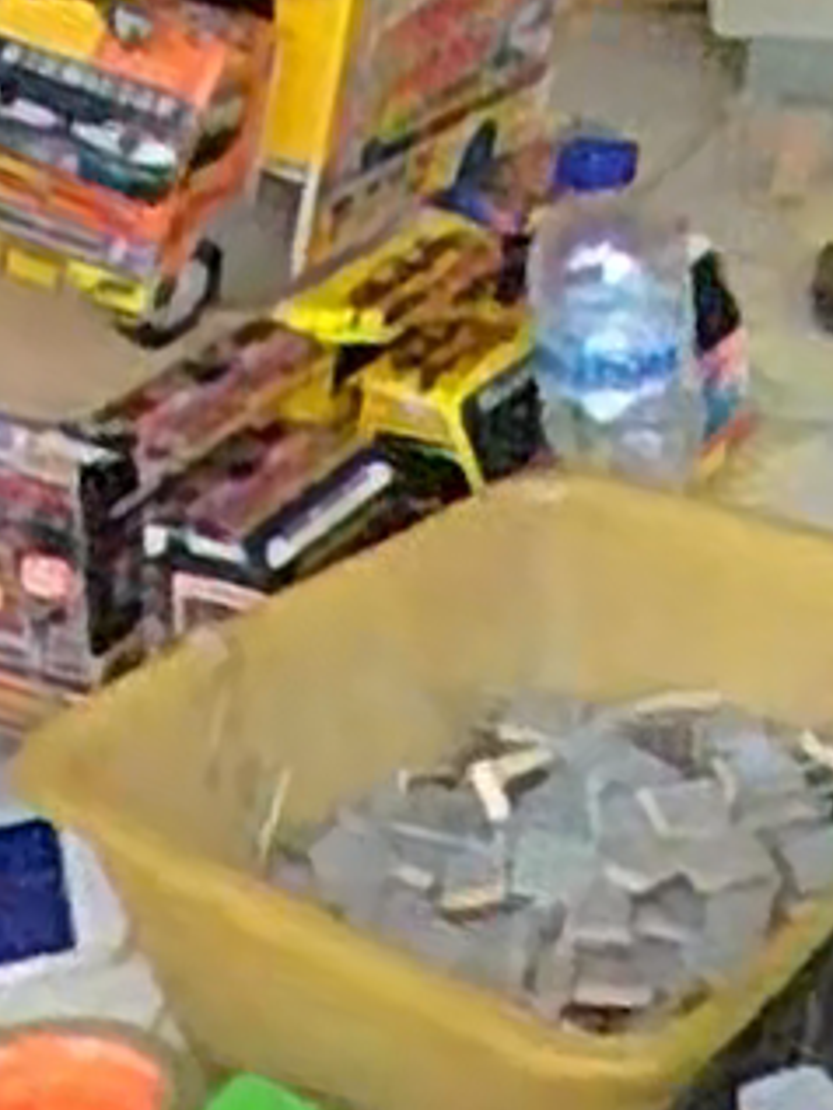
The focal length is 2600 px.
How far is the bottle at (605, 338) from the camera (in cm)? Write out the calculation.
Edge pixels: (616, 189), (642, 480)
Real size ≈ 11.0 cm
Apparent size = √((642 − 616)² + (480 − 189)²) = 292 px
Distance from the camera = focal length × real size ÷ apparent size = 2600 × 11.0 ÷ 292 = 97.9 cm
